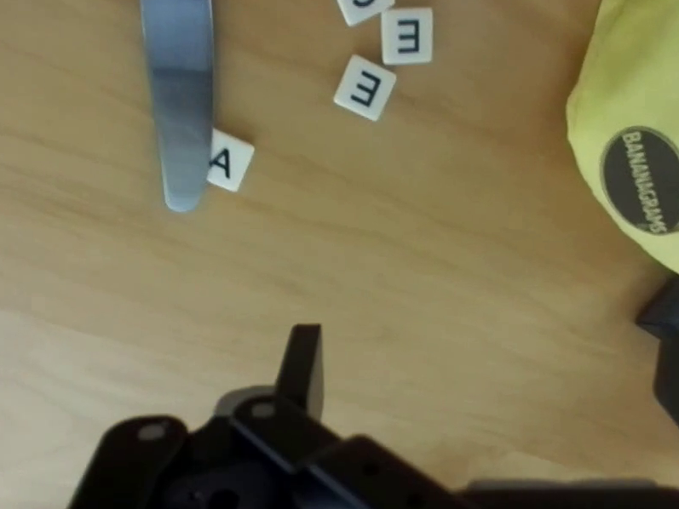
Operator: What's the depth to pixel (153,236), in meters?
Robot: 0.247
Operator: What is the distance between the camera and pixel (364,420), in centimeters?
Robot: 30.4
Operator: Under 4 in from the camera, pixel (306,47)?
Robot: no
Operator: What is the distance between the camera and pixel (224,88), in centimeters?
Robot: 22.7
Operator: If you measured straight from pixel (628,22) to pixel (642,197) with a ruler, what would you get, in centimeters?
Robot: 6.6
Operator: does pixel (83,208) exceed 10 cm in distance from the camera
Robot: yes
